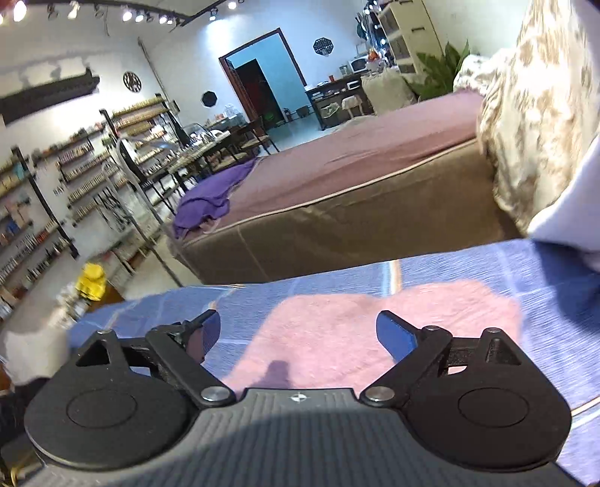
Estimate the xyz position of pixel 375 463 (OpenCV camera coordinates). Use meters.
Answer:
(0.013, 0.039, 0.038)

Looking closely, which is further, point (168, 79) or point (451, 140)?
point (168, 79)

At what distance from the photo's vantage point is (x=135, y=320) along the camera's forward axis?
0.508 metres

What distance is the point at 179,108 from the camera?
12.575 ft

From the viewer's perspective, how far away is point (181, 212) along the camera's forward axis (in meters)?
0.938

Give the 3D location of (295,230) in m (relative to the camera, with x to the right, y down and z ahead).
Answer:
(-0.029, -0.052, 0.827)

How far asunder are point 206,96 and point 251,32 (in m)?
1.237

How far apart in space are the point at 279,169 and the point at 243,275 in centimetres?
41.7

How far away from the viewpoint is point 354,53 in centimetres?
329.1

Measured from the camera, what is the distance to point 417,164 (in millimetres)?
718

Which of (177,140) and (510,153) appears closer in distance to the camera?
(510,153)

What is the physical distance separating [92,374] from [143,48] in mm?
5353

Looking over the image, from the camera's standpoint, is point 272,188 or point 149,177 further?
point 149,177

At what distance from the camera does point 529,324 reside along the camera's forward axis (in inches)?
8.44

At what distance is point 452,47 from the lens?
1366 millimetres

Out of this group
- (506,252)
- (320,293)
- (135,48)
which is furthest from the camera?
(135,48)

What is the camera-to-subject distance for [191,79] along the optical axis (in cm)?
358.9

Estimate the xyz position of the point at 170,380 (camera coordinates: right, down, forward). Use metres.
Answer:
(-0.036, 0.036, 0.063)

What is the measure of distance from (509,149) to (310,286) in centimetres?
67.1

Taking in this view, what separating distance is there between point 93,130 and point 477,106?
3647 millimetres

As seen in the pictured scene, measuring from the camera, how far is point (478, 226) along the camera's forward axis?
0.809m

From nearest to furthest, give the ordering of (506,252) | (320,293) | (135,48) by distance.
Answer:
(506,252) < (320,293) < (135,48)

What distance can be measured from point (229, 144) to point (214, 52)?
182.1 cm
